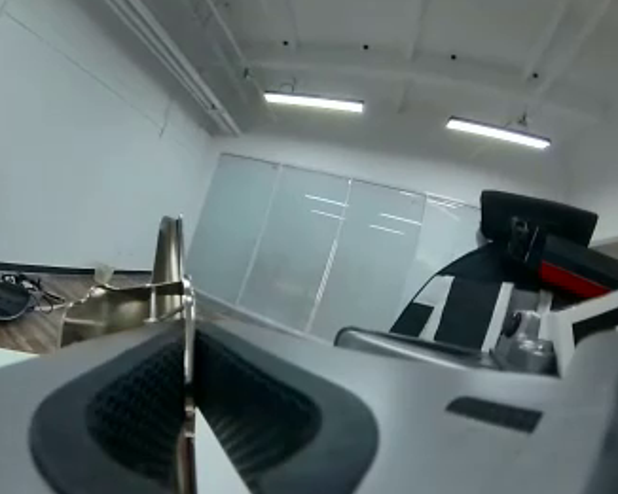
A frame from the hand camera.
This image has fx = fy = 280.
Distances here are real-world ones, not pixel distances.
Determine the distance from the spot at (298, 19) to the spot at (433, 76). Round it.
Around 177 centimeters.
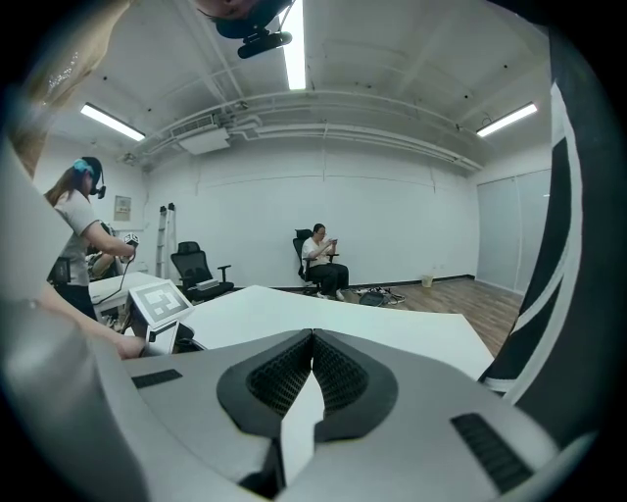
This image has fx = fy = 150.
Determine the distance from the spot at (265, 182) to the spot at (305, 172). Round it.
Around 74 centimeters.
